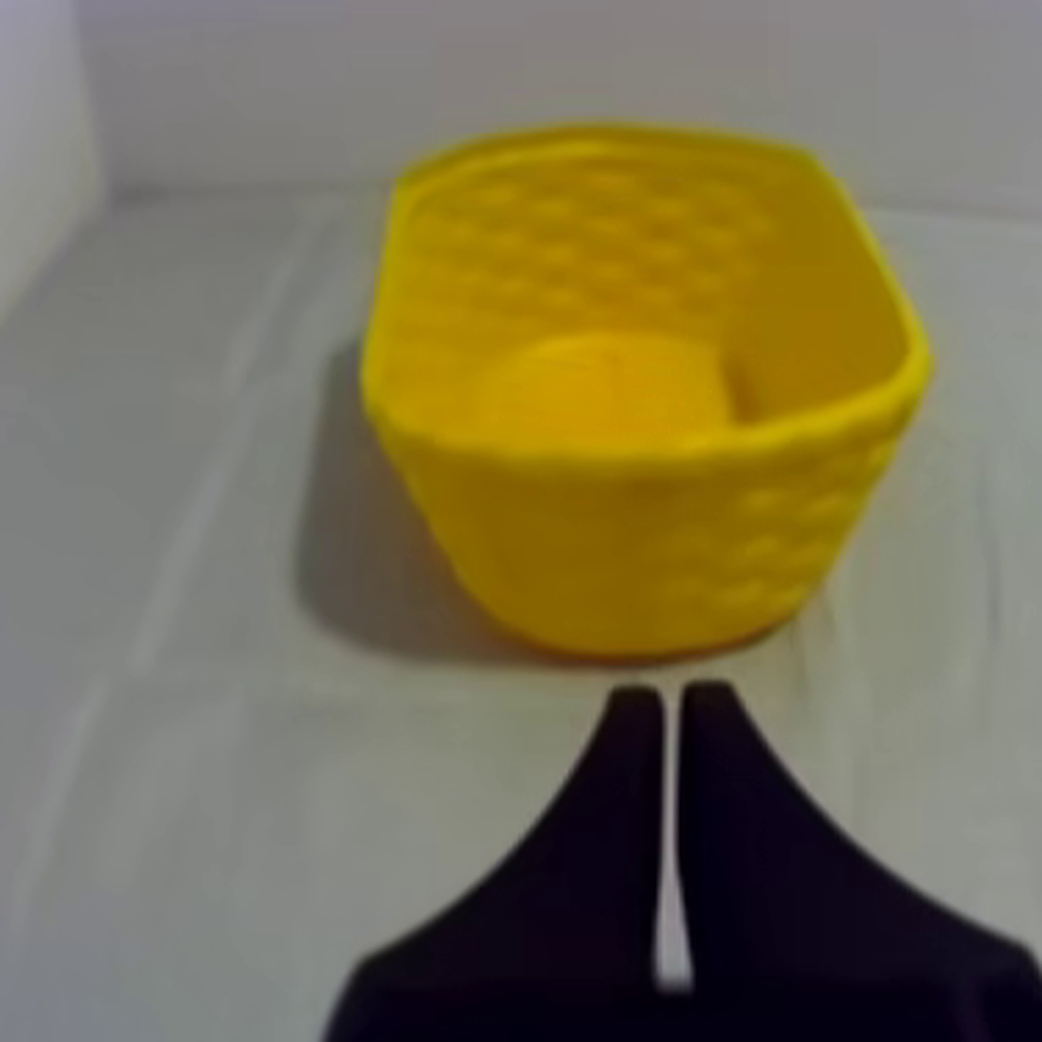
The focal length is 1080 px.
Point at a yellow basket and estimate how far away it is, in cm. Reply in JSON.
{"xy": [666, 236], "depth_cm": 50.3}
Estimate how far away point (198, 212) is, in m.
0.68
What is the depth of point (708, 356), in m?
0.53
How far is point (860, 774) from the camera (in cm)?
37.0
